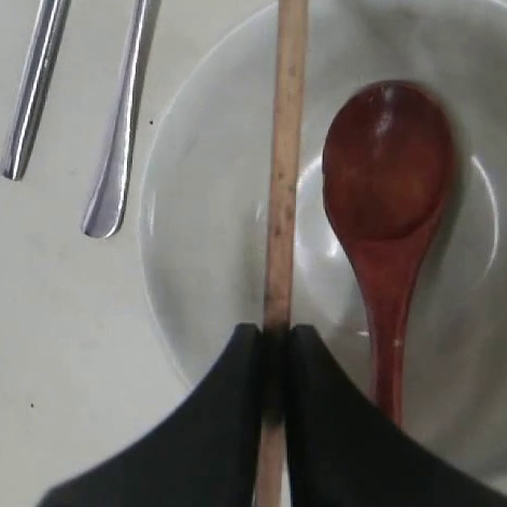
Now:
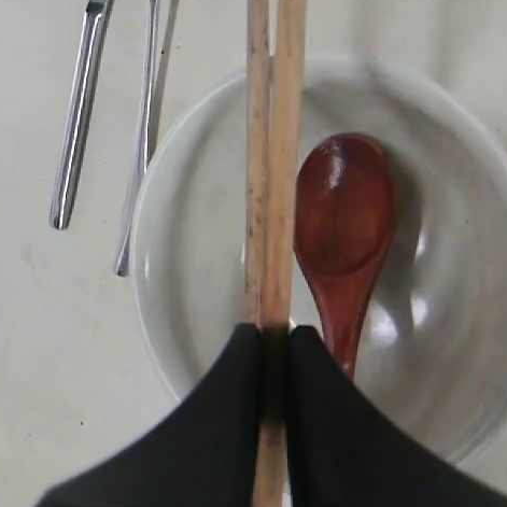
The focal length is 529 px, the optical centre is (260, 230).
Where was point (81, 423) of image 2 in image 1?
[33, 406]
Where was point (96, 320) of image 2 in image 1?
[56, 288]
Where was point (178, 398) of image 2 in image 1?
[189, 379]
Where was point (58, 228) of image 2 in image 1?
[11, 179]
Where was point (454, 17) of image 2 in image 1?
out of view
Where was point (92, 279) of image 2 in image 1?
[52, 241]
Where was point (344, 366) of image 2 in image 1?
[395, 343]
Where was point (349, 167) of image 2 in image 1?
[394, 118]
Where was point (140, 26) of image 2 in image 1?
out of view
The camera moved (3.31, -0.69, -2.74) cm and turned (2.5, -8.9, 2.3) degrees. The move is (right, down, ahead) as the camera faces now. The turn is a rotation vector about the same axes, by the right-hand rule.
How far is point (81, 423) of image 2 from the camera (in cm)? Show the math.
Same point in image 1: (33, 406)
Lens distortion: small
Without the rotation = (33, 406) rotated by (-2.5, 8.9, -2.3) degrees = (130, 429)
Parallax in x = 130 - 81 = 49 px
Pixels from centre = 130 - 260 = -130 px
Depth = (focal length * move right - pixels from centre * move ahead) / parallax = (529 * 3.31 - (-130) * (-2.74)) / 49 = (1750.99 - 356.2) / 49 = 1394.79 / 49 = 28.5 cm
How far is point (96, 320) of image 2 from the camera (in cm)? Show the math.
Same point in image 1: (56, 288)
Lens distortion: small
Without the rotation = (56, 288) rotated by (-2.5, 8.9, -2.3) degrees = (148, 315)
Parallax in x = 148 - 96 = 52 px
Pixels from centre = 148 - 260 = -112 px
Depth = (focal length * move right - pixels from centre * move ahead) / parallax = (529 * 3.31 - (-112) * (-2.74)) / 52 = (1750.99 - 306.88) / 52 = 1444.11 / 52 = 27.8 cm
